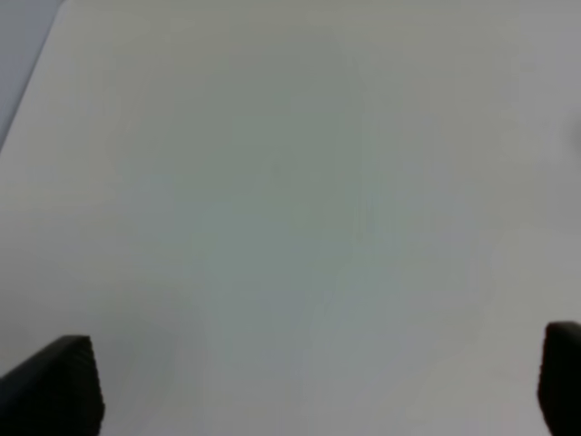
For the log: distance between the surface at column 260, row 183 and the surface at column 139, row 56?
Approximately 19.3 cm.
What's the camera's distance to the surface at column 139, row 56?
Approximately 52.9 cm.
Estimate depth: the surface at column 200, row 368.
Approximately 36.3 cm.
From the viewpoint of this shot, is the surface at column 359, row 416 under 10 cm away? (Y/N)
N.
Of the surface at column 359, row 420 and the surface at column 260, row 183, is the latter farther from the camera? (Y/N)
Y.
what is distance between the surface at column 487, row 94 and the surface at column 448, row 329
Approximately 22.4 cm.
